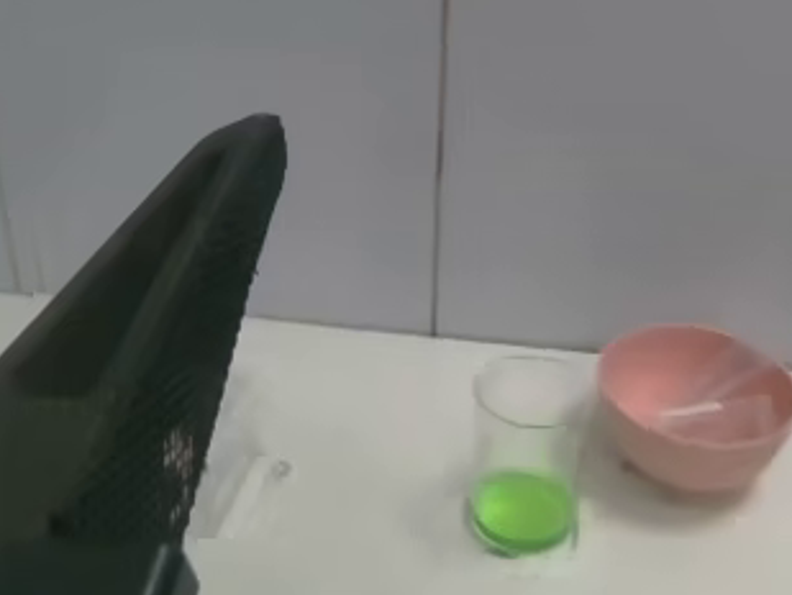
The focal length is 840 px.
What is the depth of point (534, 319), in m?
0.757
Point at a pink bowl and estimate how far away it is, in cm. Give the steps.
Location: (654, 362)
Edge pixels: (600, 356), (775, 453)
Apparent size = √((775 − 600)² + (453 − 356)²) = 200 px
Physical size ≈ 14.5 cm
Depth = focal length × physical size / apparent size = 840 × 14.5 / 200 = 60.9 cm
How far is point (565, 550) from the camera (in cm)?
54.8
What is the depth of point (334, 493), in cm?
58.1
